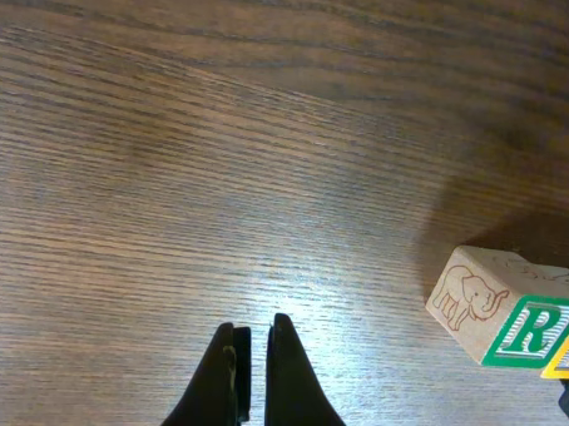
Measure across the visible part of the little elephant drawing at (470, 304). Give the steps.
True size ≈ 2.0 cm
Edges: (440, 287), (490, 316)
Size in pixels = √((490 − 440)² + (316 − 287)²) = 58 px
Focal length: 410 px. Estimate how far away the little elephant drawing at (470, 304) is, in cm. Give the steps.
Distance = focal length × true size / size in pixels = 410 × 2.0 / 58 = 14.1 cm
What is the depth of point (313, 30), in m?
0.109
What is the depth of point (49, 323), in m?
0.130
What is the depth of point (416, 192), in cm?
13.7
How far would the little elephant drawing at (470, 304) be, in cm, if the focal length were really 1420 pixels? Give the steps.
Distance = focal length × true size / size in pixels = 1420 × 2.0 / 58 = 49.0 cm
